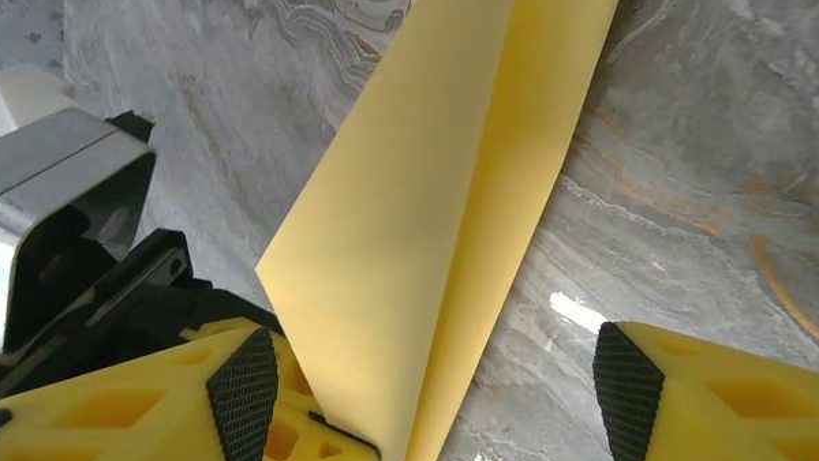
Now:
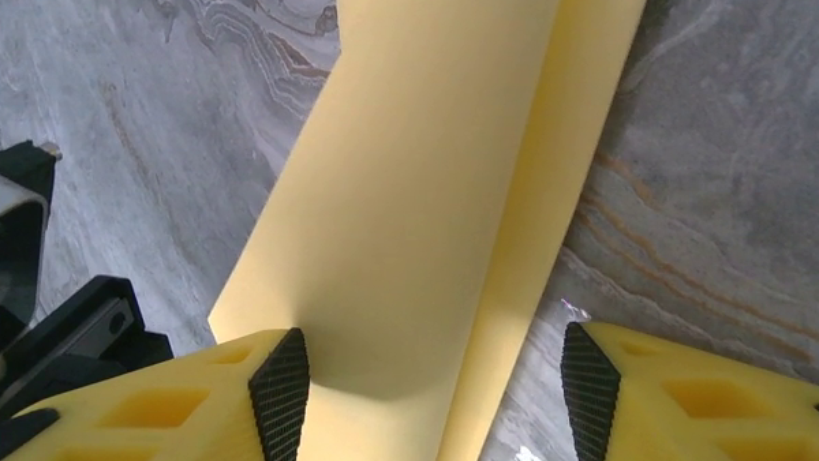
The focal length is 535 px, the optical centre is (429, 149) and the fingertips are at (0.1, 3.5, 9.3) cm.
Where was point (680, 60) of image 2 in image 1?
[642, 43]
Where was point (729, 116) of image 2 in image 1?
[672, 78]
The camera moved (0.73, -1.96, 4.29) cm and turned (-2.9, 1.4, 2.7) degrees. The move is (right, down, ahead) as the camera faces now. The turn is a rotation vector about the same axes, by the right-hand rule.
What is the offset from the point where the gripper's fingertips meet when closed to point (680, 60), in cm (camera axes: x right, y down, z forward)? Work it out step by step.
In image 1: (642, 43)
Lens distortion: small
Corrected for the turn = (642, 43) rotated by (2.9, -1.4, -2.7) degrees = (624, 6)
Shift in x = 624 - 680 = -56 px
Pixels from centre = 624 - 429 = 195 px
Depth = (focal length * move right - pixels from centre * move ahead) / shift = (535 * 0.73 - 195 * 4.29) / (-56) = (390.55 - 836.55) / (-56) = -446 / (-56) = 8.0 cm
Right of the camera = (x - centre x) * depth / focal length = (680 - 429) * 8.0 / 535 = 3.8 cm
Down from the camera = (y - centre y) * depth / focal length = (60 - 149) * 8.0 / 535 = -1.3 cm
Offset = (right, down, depth) - fingertips = (3.8, -1.3, 8.0) - (0.1, 3.5, 9.3) = (3.7, -4.8, -1.3) cm
Would closing now pinch that exact spot? no
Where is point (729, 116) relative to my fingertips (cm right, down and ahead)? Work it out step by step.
In image 1: (672, 78)
Lens distortion: small
Corrected for the turn = (672, 78) rotated by (2.9, -1.4, -2.7) degrees = (654, 40)
Shift in y = 40 - 116 = -76 px
Pixels from centre = 40 - 149 = -109 px
Depth = (focal length * move down - pixels from centre * move ahead) / shift = (535 * (-1.96) - (-109) * 4.29) / (-76) = (-1048.6 - (-467.61)) / (-76) = -580.99 / (-76) = 7.6 cm
Right of the camera = (x - centre x) * depth / focal length = (729 - 429) * 7.6 / 535 = 4.3 cm
Down from the camera = (y - centre y) * depth / focal length = (116 - 149) * 7.6 / 535 = -0.5 cm
Offset = (right, down, depth) - fingertips = (4.3, -0.5, 7.6) - (0.1, 3.5, 9.3) = (4.2, -4.0, -1.7) cm
Would closing now pinch that exact spot? no
